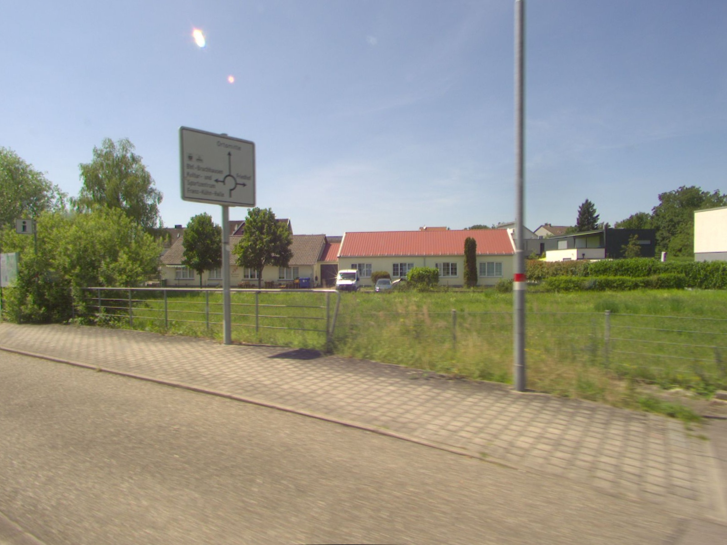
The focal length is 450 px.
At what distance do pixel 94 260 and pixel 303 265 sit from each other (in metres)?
41.5

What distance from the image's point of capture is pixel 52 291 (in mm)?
12428

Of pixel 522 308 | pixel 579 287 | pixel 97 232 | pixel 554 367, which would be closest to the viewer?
pixel 554 367

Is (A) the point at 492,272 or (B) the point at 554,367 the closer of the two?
(B) the point at 554,367

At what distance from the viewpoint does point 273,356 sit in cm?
724

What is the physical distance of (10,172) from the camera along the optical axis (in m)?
18.4

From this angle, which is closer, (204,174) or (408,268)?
(204,174)

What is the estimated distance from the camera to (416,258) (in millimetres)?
53000

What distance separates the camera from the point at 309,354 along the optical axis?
290 inches

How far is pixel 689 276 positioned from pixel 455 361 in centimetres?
4100

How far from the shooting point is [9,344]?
8.93 m

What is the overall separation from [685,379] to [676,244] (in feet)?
286

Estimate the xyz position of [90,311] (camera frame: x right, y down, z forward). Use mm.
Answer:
(-7616, 1048, 12111)

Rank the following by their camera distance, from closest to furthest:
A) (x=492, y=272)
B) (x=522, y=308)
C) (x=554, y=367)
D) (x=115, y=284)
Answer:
(x=554, y=367)
(x=115, y=284)
(x=522, y=308)
(x=492, y=272)

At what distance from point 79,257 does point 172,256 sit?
1890 inches

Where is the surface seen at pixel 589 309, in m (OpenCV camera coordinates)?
(11.51, 1.85, 23.26)

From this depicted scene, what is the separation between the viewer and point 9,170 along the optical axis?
59.4ft

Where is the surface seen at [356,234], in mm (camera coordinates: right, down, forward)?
(-1025, -4782, 58454)

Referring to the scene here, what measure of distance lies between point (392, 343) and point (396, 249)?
1856 inches

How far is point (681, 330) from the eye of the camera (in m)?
14.8

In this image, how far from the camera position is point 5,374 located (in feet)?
21.6

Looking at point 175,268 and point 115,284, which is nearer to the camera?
point 115,284

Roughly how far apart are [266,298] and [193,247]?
14.9 m
